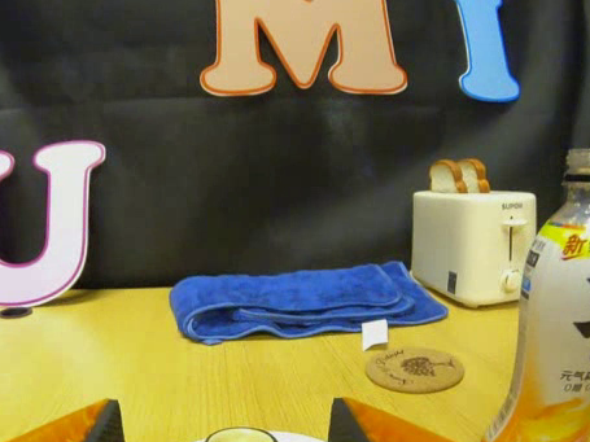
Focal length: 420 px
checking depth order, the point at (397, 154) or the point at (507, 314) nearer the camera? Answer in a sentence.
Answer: In this photo, of the point at (397, 154) and the point at (507, 314), the one closer to the camera is the point at (507, 314).
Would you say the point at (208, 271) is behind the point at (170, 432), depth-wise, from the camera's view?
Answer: yes
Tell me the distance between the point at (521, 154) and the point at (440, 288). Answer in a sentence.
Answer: A string stretched from the point at (521, 154) to the point at (440, 288) would measure 39.3 centimetres.
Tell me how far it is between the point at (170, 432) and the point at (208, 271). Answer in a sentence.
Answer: The distance of the point at (170, 432) from the point at (208, 271) is about 43.5 centimetres.
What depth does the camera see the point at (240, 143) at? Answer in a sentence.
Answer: Relative to the camera, the point at (240, 143) sits at a depth of 64.7 centimetres.
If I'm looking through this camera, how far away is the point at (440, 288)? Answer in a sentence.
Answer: Measured from the camera, the point at (440, 288) is 56.8 centimetres away.
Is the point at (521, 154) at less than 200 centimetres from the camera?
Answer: yes
